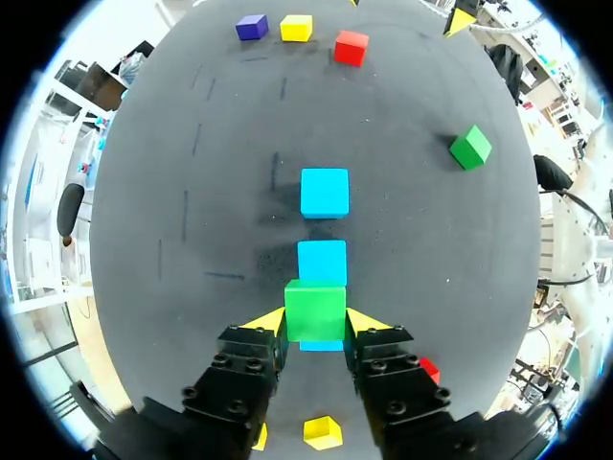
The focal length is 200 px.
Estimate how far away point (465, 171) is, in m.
0.16
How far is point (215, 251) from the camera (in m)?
0.15
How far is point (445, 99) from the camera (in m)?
0.16
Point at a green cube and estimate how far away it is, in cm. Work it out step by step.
Pixel: (315, 309)
Edge pixels: (284, 311), (346, 311)
Apparent size = 346 - 284 = 62 px
Physical size ≈ 3.0 cm
Depth = focal length × physical size / apparent size = 200 × 3.0 / 62 = 9.7 cm
